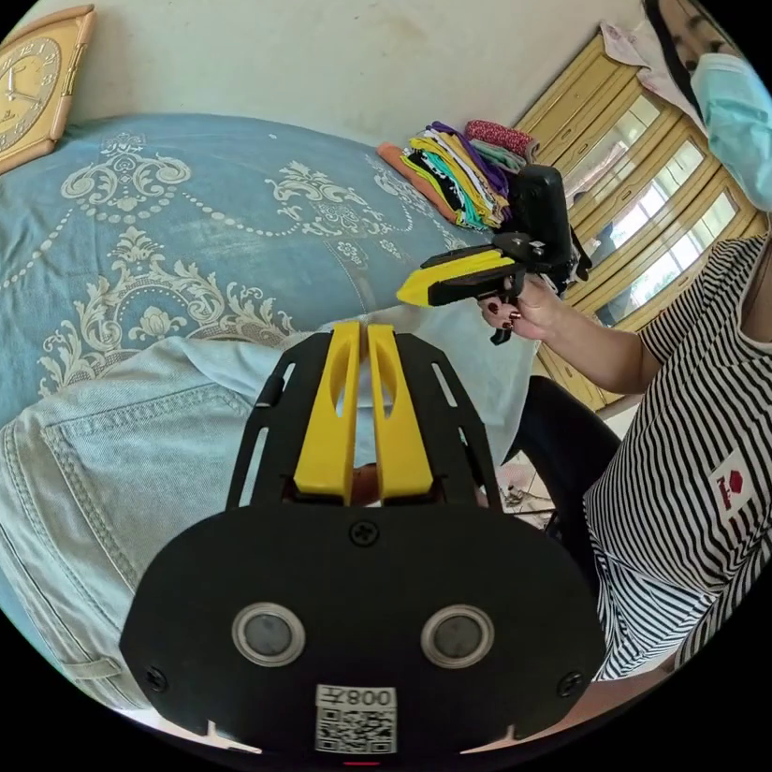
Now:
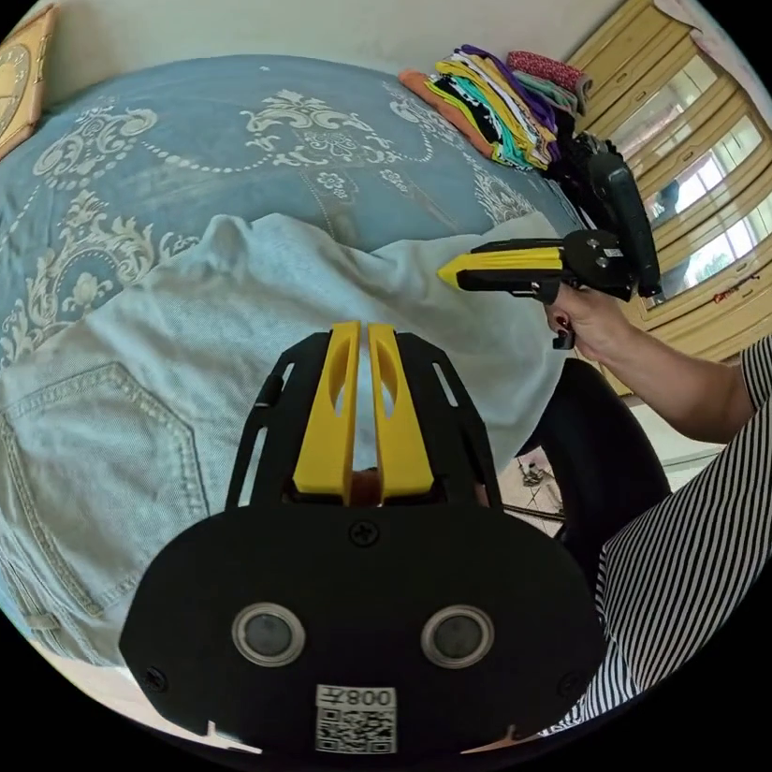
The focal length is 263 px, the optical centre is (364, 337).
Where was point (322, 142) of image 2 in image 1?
[333, 215]
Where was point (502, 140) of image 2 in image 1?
[464, 208]
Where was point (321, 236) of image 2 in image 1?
[360, 295]
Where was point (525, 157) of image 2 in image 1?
[483, 220]
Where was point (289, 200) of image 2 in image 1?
[322, 265]
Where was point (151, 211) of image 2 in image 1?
[210, 260]
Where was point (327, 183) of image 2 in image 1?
[346, 251]
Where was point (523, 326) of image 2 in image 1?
[494, 352]
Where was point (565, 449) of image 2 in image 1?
[541, 445]
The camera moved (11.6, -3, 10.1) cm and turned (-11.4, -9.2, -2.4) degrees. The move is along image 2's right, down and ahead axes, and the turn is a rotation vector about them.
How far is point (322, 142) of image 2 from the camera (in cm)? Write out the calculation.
Same point in image 1: (333, 215)
Lens distortion: too large to triangulate
Depth ~ 43.0 cm
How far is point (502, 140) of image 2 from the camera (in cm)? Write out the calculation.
Same point in image 1: (464, 208)
Lens distortion: too large to triangulate
Depth ~ 63.4 cm
